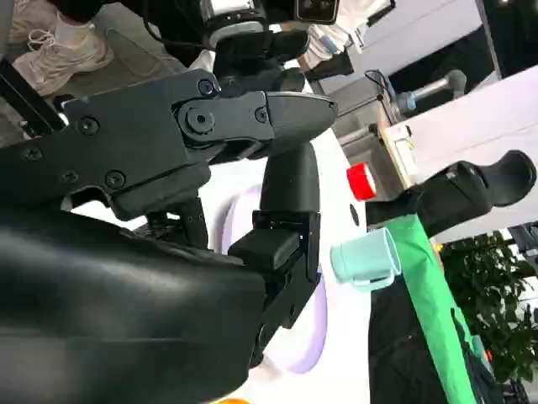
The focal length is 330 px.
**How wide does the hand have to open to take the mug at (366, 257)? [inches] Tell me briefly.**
About 4.4 inches, judging by the image.

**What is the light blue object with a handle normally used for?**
Holding drinks

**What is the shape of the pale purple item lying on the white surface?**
Rounded, likely oval or circular

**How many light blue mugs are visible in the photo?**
One mug

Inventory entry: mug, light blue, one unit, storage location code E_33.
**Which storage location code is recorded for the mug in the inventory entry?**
The storage location code recorded for the mug is E_33.

